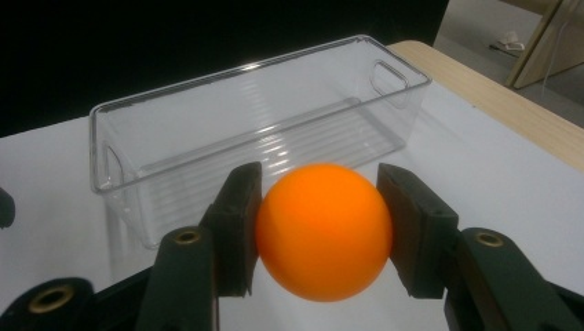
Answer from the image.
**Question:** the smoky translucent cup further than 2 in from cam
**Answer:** I can't find the smoky translucent cup in this picture.

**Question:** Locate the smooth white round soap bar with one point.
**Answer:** This photo doesn't show any smooth white round soap bar.

